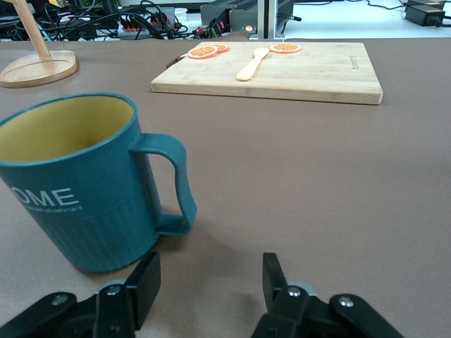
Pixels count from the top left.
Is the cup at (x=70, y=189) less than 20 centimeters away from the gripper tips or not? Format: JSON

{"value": true}

